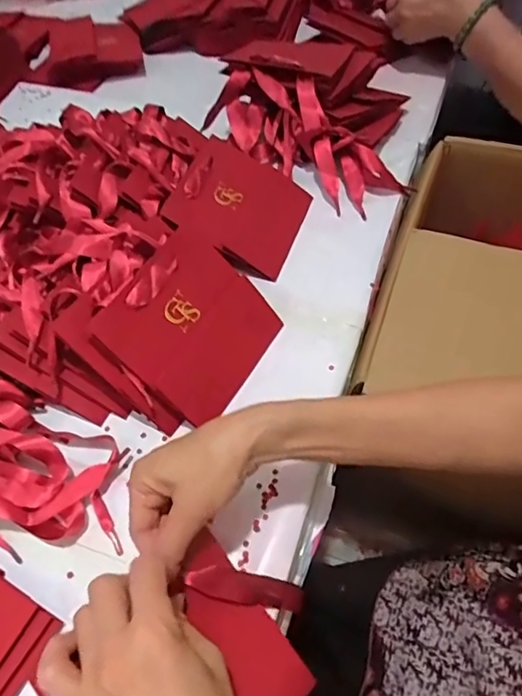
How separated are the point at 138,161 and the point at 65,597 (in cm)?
41.7

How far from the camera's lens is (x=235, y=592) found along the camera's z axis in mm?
366

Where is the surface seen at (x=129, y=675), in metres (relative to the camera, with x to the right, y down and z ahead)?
(-0.064, 0.160, 0.256)

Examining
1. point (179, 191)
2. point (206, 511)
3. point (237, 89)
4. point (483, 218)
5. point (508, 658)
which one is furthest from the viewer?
point (483, 218)

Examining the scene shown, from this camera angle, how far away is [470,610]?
46.5 cm

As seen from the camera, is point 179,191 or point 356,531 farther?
point 356,531

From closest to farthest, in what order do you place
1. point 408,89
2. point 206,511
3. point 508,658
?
point 206,511 → point 508,658 → point 408,89

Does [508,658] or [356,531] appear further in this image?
[356,531]

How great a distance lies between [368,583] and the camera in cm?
58.1

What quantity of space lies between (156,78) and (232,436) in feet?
2.501

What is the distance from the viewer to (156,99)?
35.11 inches

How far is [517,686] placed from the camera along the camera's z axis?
388 mm

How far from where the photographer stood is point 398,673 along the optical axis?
1.571 feet

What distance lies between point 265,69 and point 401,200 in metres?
0.225

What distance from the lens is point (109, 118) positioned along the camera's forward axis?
2.009 feet

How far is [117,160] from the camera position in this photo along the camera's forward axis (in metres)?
0.558

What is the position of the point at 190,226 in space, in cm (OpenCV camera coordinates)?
(-7.4, -12.7, 54.4)

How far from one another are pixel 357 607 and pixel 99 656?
0.362 m

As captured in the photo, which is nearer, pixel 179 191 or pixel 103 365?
pixel 103 365

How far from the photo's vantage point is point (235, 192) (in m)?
0.587

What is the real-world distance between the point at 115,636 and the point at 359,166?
0.535 m

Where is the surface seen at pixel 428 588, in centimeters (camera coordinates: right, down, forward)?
(16.2, 23.2, 50.4)

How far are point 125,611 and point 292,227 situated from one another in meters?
0.443
